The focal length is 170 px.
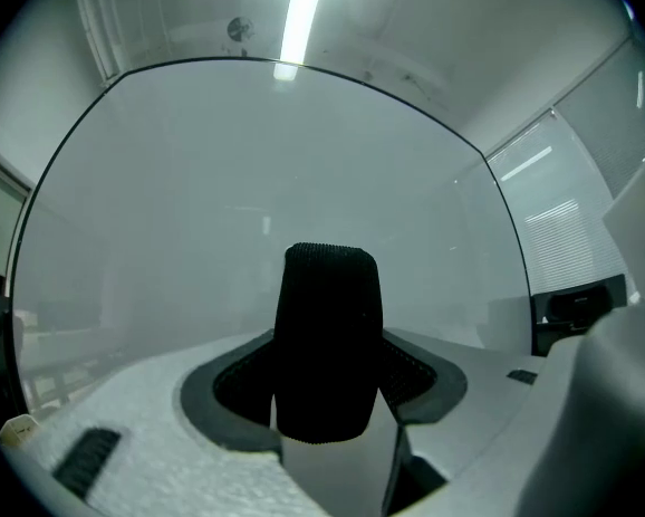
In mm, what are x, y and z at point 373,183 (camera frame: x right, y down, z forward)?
(61, -90, 186)

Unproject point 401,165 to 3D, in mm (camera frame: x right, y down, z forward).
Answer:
(117, -136, 214)

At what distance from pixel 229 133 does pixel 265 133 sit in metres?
0.04

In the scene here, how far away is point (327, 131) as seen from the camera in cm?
18.8

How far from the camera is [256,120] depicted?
161 millimetres

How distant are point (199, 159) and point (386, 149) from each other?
247mm

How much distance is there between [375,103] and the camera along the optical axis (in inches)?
10.04

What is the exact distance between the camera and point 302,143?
17.1 centimetres

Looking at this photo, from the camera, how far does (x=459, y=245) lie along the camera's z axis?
223mm

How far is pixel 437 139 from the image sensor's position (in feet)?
0.98

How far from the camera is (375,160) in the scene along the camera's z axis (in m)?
0.20

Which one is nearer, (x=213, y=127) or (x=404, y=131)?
(x=213, y=127)

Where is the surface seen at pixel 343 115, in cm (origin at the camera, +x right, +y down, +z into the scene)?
(3.1, -22.0, 20.9)

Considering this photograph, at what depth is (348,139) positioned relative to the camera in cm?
19.6

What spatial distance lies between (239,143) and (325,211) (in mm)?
121

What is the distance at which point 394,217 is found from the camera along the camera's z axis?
18.4cm

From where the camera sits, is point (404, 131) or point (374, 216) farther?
point (404, 131)

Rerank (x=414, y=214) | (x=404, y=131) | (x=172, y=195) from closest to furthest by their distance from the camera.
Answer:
(x=172, y=195) → (x=414, y=214) → (x=404, y=131)

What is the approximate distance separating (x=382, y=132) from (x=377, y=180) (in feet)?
0.39

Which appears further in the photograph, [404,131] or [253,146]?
[404,131]

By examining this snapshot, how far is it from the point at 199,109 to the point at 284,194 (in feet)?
0.59

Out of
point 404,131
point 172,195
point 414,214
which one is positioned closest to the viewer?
point 172,195

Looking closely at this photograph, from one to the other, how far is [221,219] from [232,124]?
0.415ft
